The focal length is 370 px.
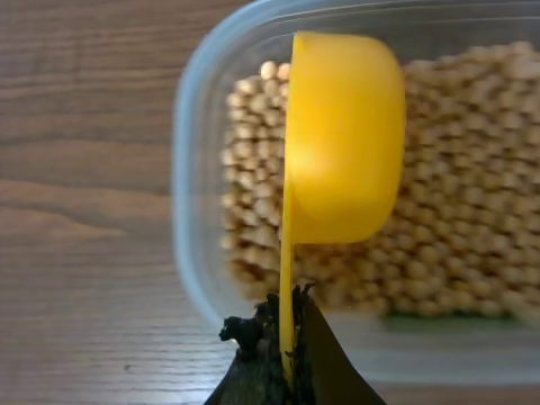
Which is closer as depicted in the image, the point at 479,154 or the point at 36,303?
the point at 479,154

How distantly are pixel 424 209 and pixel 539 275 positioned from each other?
0.041 meters

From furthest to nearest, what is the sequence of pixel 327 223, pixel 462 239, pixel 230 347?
pixel 230 347, pixel 462 239, pixel 327 223

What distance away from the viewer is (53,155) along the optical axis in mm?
196

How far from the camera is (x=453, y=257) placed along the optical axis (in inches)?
4.99

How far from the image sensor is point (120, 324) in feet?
0.601

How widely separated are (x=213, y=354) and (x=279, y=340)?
118 millimetres

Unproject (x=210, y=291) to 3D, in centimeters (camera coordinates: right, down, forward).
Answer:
(-1.8, 2.7, 10.9)

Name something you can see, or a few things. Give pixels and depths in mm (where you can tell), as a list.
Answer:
- bright yellow scoop (345, 140): 98 mm
- clear plastic tub (201, 169)

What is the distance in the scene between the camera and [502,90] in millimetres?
127

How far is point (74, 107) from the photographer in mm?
197

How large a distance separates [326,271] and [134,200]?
111 millimetres

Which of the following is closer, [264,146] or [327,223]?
[327,223]

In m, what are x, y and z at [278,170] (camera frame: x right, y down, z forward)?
(0.003, -0.011, 0.127)

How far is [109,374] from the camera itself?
182mm

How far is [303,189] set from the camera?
0.323 ft

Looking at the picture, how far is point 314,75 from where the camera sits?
101 mm
